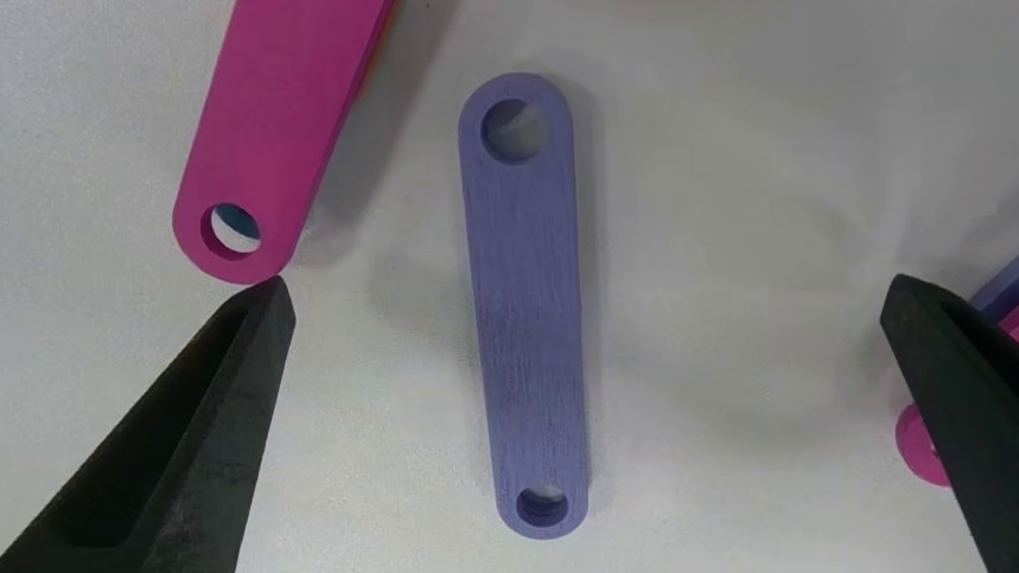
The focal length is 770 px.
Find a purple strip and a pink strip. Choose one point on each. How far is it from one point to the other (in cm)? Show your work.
Purple strip: pixel (526, 304), depth ~ 13.4 cm
Pink strip: pixel (294, 90), depth ~ 11.4 cm
Gap in the image plane ~ 4.7 cm
Depth gap = 13.4 - 11.4 = 2.0 cm
Distance = sqrt(gap in the image plane**2 + depth gap**2) = sqrt(4.7**2 + 2.0**2) = 5.1 cm
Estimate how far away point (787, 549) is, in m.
0.158
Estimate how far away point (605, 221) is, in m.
0.131
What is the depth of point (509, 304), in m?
0.134
